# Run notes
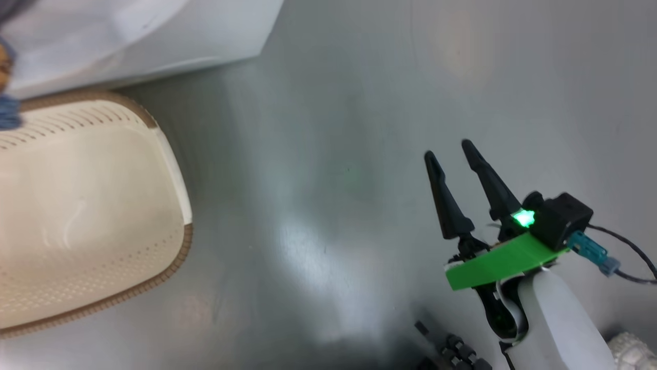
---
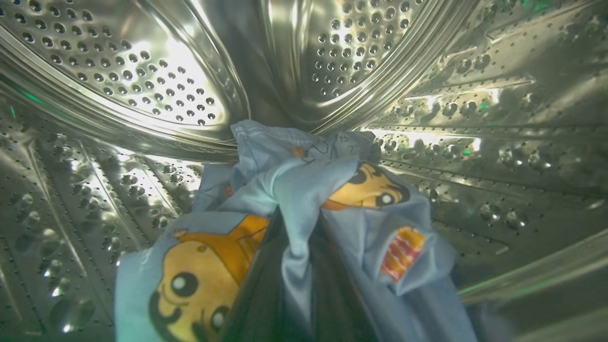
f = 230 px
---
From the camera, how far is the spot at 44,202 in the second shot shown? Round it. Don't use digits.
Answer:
seventeen centimetres
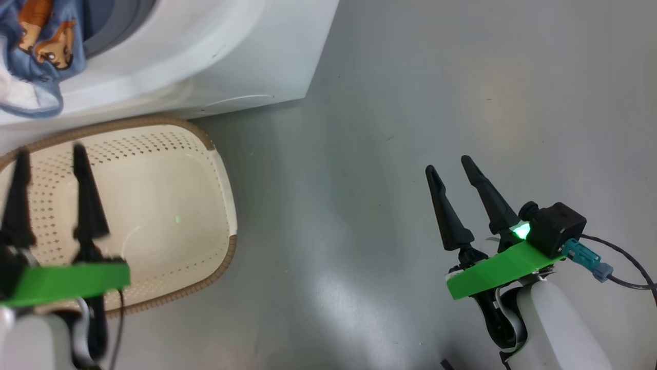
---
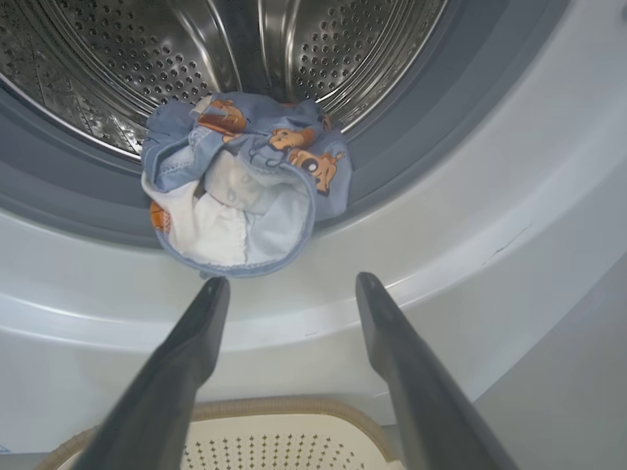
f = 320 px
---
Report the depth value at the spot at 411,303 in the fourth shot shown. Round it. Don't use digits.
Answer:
twenty-one centimetres
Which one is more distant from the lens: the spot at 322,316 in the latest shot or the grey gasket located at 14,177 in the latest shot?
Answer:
the spot at 322,316 in the latest shot
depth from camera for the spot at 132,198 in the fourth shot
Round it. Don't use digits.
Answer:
eighteen centimetres
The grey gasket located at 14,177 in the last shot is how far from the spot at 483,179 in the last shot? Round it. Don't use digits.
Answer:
twenty-four centimetres
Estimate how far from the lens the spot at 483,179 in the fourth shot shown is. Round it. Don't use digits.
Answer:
seventeen centimetres
